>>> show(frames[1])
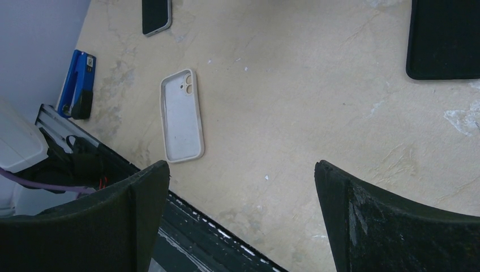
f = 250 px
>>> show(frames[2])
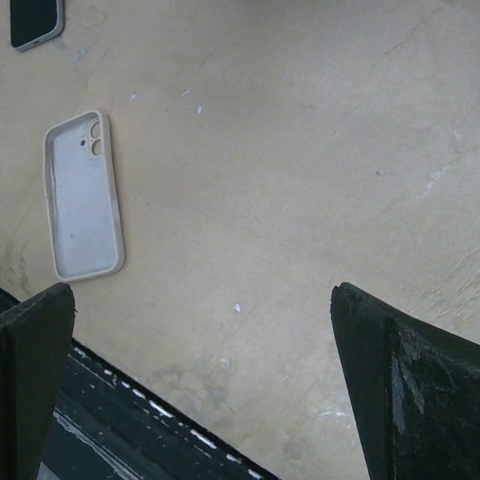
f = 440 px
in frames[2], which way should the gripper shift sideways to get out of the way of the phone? right
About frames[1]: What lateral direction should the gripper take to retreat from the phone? right
